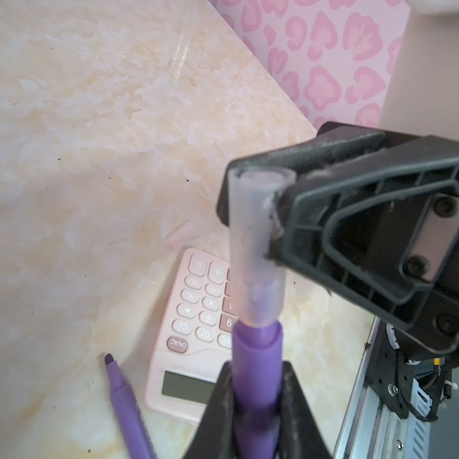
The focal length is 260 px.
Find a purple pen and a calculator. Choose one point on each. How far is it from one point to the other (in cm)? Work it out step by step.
Purple pen: at (131, 424), depth ≈ 18.7 cm
Calculator: at (192, 349), depth ≈ 21.8 cm
Offset across the image ≈ 5.3 cm
Depth offset = 21.8 - 18.7 = 3.1 cm
Total distance = √(offset across the image² + depth offset²) = √(5.3² + 3.1²) = 6.1 cm
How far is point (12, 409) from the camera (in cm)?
16.8
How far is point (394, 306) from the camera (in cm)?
9.1
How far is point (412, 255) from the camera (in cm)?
9.4
